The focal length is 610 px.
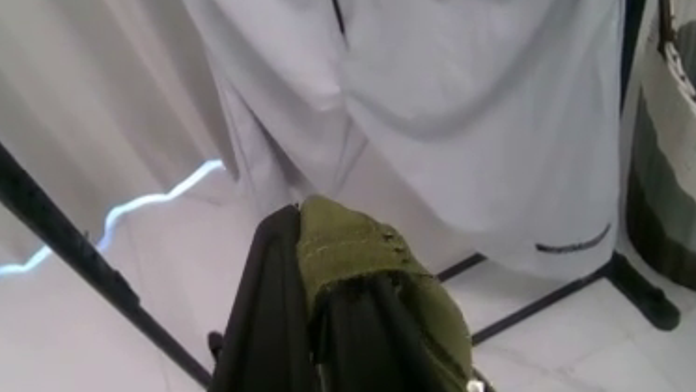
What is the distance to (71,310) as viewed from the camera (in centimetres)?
134.3

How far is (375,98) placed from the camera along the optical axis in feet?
2.201

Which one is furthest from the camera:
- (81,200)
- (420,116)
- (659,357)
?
(81,200)

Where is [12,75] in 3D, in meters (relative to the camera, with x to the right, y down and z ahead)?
(-0.668, -0.244, 1.135)

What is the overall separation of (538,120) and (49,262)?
4.171 feet

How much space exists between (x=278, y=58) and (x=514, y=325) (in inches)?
28.17

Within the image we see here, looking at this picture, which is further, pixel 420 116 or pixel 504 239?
pixel 504 239

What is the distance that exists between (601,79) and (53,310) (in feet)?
4.137

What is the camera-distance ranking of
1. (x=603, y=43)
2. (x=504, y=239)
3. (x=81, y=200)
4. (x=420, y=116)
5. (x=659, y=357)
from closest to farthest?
(x=603, y=43)
(x=420, y=116)
(x=504, y=239)
(x=659, y=357)
(x=81, y=200)

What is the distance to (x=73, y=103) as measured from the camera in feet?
4.048

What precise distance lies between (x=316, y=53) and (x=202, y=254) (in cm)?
82.9

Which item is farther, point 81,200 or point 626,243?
point 81,200

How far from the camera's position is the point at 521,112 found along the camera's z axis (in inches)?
25.16

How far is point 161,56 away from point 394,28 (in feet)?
2.592

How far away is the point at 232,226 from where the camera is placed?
4.601 ft

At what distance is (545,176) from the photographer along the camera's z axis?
70.2 cm

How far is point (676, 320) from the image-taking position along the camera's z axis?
3.540ft

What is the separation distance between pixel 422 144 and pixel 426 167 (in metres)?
0.038

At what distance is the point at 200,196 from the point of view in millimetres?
1485

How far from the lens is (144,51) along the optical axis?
1.223 m

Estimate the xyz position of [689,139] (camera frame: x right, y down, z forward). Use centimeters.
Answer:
(41.1, -6.7, 82.1)

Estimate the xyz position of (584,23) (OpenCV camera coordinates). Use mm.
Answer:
(187, -138, 534)
